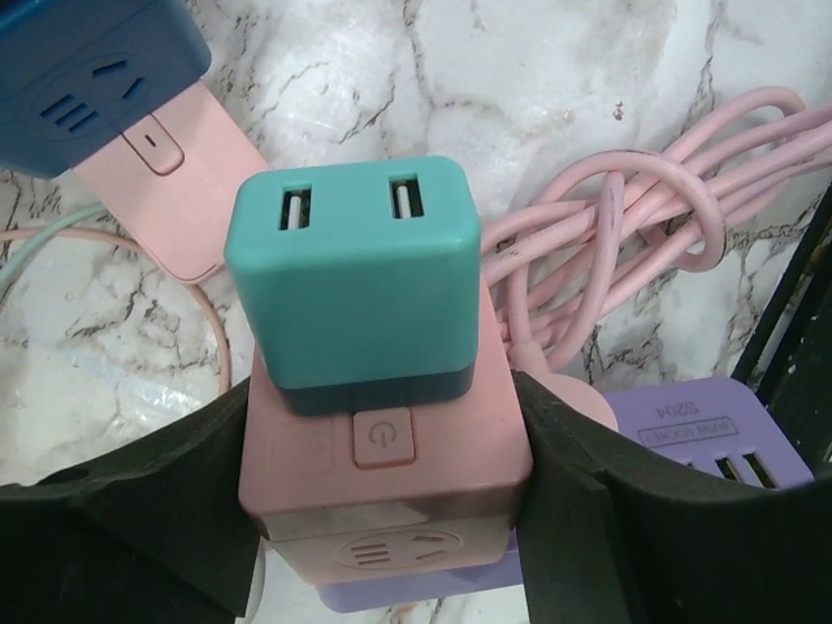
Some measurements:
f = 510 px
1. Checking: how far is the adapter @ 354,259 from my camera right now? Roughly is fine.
8 centimeters
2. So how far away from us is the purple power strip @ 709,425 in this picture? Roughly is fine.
17 centimeters
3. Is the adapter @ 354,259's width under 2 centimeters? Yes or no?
no
